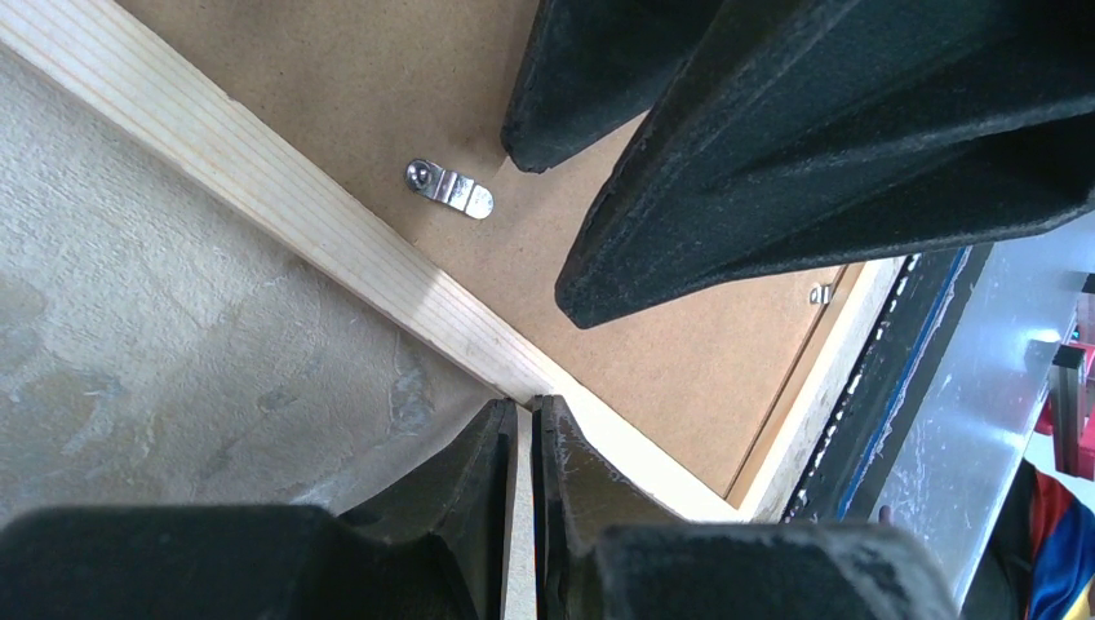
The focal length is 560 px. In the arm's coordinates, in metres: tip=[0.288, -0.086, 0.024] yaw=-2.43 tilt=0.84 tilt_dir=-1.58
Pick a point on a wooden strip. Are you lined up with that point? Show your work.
Wooden strip: at (81, 39)
Going straight down, the gripper lands at: (495, 390)
Gap right in the image ≈ -0.080 m
Gap up in the image ≈ 0.079 m
Image right, in the arm's axes = (cos(yaw), sin(yaw)) = (cos(-2.43), sin(-2.43)) = (-0.757, -0.653)
Image up, in the arm's axes = (-sin(yaw), cos(yaw)) = (0.653, -0.757)
Move = gap right × image right + gap up × image up = -0.080 × (-0.757, -0.653) + 0.079 × (0.653, -0.757) = (0.112, -0.008) m
New position = tip + move = (0.288, -0.086) + (0.112, -0.008) = (0.400, -0.094) m
Length of the move = √(0.112² + (-0.008)²) = 0.112 m
Lined up (within 0.02 m)? 0.112 ≥ 0.02, so no
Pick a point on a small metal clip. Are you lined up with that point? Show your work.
Small metal clip: at (450, 187)
Going straight down, the gripper lands at: (495, 390)
Gap right in the image ≈ -0.018 m
Gap up in the image ≈ 0.058 m
Image right, in the arm's axes = (cos(yaw), sin(yaw)) = (cos(-2.43), sin(-2.43)) = (-0.757, -0.653)
Image up, in the arm's axes = (-sin(yaw), cos(yaw)) = (0.653, -0.757)
Move = gap right × image right + gap up × image up = -0.018 × (-0.757, -0.653) + 0.058 × (0.653, -0.757) = (0.052, -0.032) m
New position = tip + move = (0.288, -0.086) + (0.052, -0.032) = (0.340, -0.118) m
Length of the move = √(0.052² + (-0.032)²) = 0.061 m
Lined up (within 0.02 m)? 0.061 ≥ 0.02, so no
